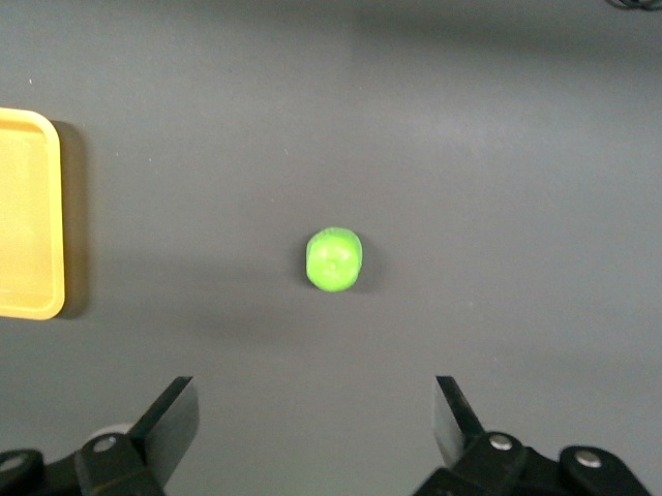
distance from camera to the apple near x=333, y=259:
44.5 centimeters
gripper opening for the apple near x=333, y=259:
6.5 centimeters
